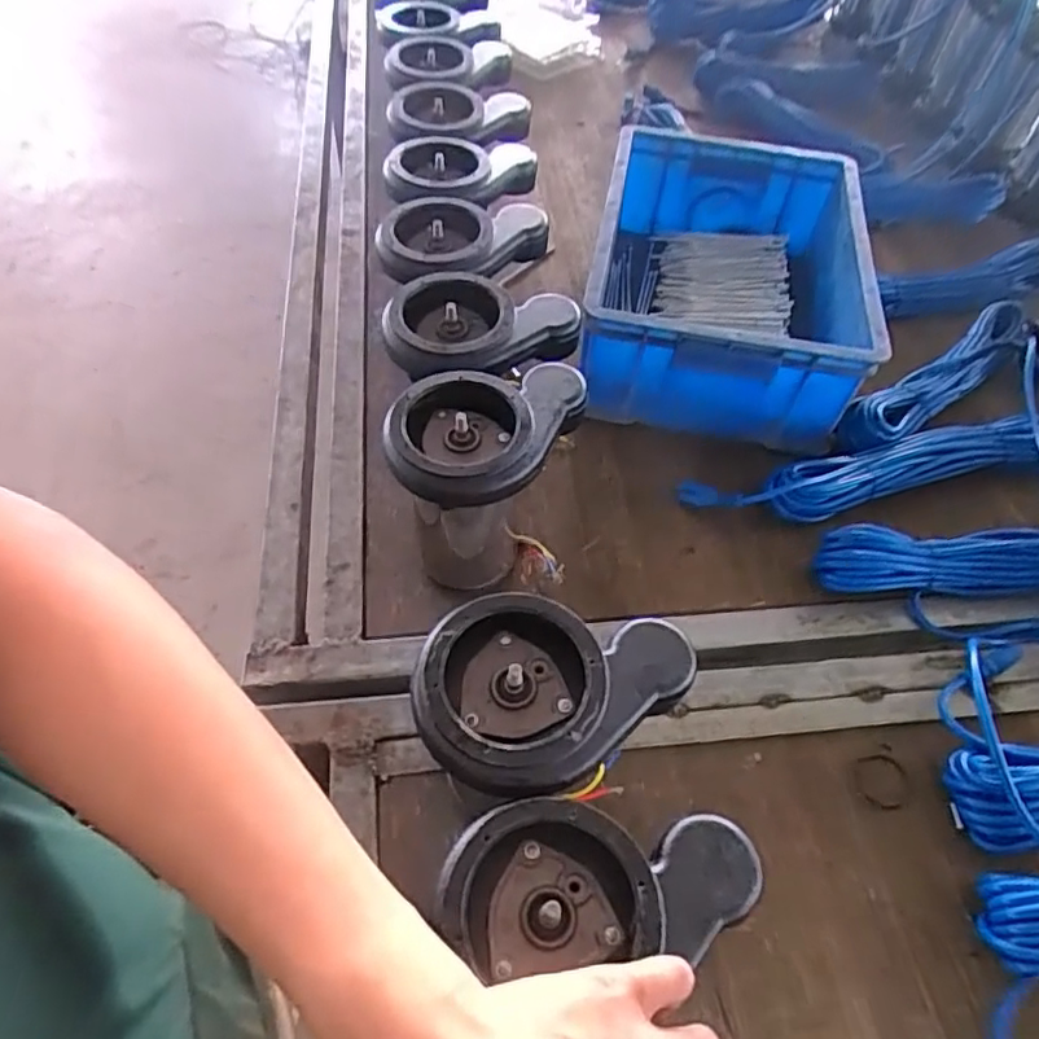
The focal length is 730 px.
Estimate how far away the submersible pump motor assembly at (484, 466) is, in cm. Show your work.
Endpoints: (480, 372), (480, 591)
True size ≈ 19.0 cm
Size in pixels = 591 - 372 = 219 px
Depth = focal length * true size / size in pixels = 730 * 19.0 / 219 = 63.3 cm
